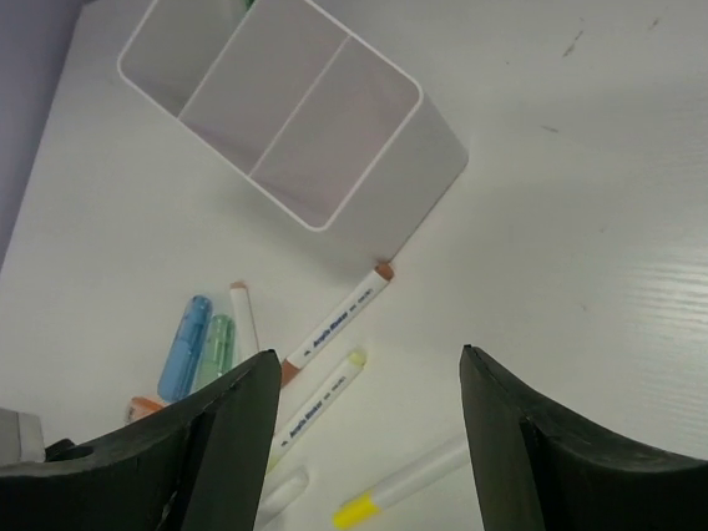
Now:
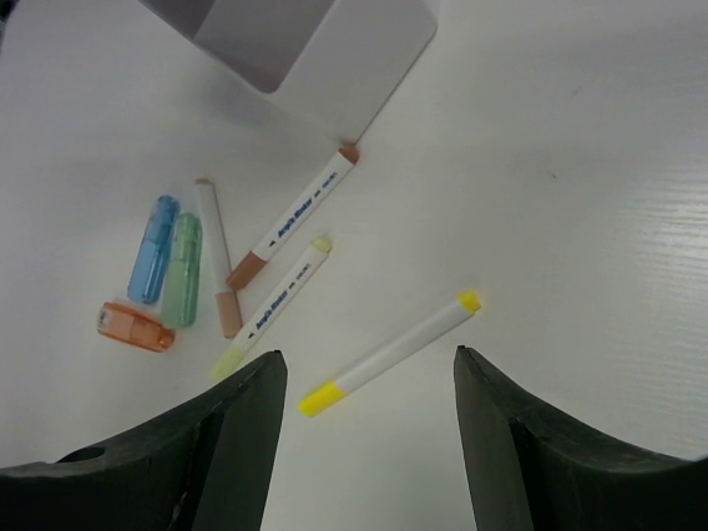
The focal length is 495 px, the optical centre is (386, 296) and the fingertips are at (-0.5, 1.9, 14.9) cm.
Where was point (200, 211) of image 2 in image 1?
[234, 313]
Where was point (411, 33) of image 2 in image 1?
[444, 168]
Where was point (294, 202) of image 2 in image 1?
[330, 315]
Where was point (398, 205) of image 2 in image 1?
[432, 324]
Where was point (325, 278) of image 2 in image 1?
[360, 391]
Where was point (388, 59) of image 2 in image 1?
[423, 190]
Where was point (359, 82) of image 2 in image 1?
[397, 211]
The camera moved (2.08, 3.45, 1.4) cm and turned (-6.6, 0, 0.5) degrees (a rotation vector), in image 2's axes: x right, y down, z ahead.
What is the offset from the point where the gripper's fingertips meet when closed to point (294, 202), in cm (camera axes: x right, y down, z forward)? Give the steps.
In image 1: (330, 315)
Lens distortion: small
With the camera's turn undone = (330, 315) rotated by (6.6, 0, -0.5) degrees = (330, 258)
Parallax in y = 258 - 202 = 56 px
Pixels from centre = 258 - 296 = -38 px
Depth = (focal length * move down - pixels from centre * move ahead) / parallax = (495 * 3.45 - (-38) * 1.4) / 56 = (1707.75 - (-53.2)) / 56 = 1760.95 / 56 = 31.4 cm
Right of the camera = (x - centre x) * depth / focal length = (294 - 386) * 31.4 / 495 = -5.8 cm
Down from the camera = (y - centre y) * depth / focal length = (202 - 296) * 31.4 / 495 = -6.0 cm
From the fingertips = (right, down, depth) - fingertips = (-5.8, -6.0, 31.4) - (-0.5, 1.9, 14.9) = (-5.3, -7.9, 16.5) cm
Would the fingertips close on that exact spot? no
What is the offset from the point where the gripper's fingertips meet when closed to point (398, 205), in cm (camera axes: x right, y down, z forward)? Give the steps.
In image 1: (432, 324)
Lens distortion: small
With the camera's turn undone = (432, 324) rotated by (6.6, 0, -0.5) degrees = (432, 267)
Parallax in y = 267 - 205 = 62 px
Pixels from centre = 267 - 296 = -29 px
Depth = (focal length * move down - pixels from centre * move ahead) / parallax = (495 * 3.45 - (-29) * 1.4) / 62 = (1707.75 - (-40.6)) / 62 = 1748.35 / 62 = 28.2 cm
Right of the camera = (x - centre x) * depth / focal length = (398 - 386) * 28.2 / 495 = 0.7 cm
Down from the camera = (y - centre y) * depth / focal length = (205 - 296) * 28.2 / 495 = -5.2 cm
From the fingertips = (right, down, depth) - fingertips = (0.7, -5.2, 28.2) - (-0.5, 1.9, 14.9) = (1.2, -7.1, 13.3) cm
Would the fingertips close on that exact spot? no
